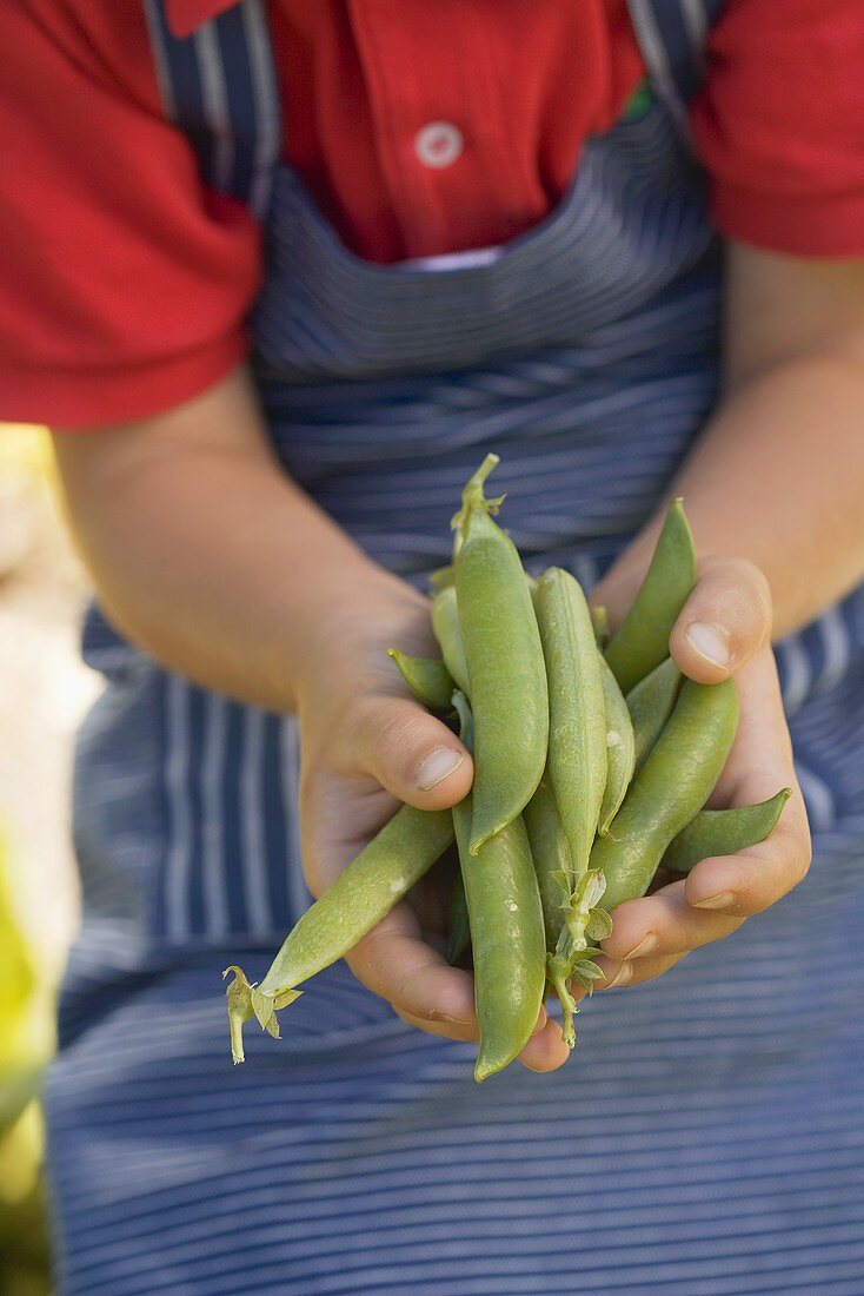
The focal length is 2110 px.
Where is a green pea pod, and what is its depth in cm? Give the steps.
Position in the image: (499, 665)
Opposite edges: (484, 463), (511, 820)
Span in pixels = √((511 - 484)² + (820 - 463)²) = 358 px
Physical span ≈ 7.3 cm
Depth = focal length × physical span / span in pixels = 2110 × 7.3 / 358 = 43.0 cm
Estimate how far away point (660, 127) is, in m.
0.542
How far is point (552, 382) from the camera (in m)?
0.554
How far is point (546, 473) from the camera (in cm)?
55.5
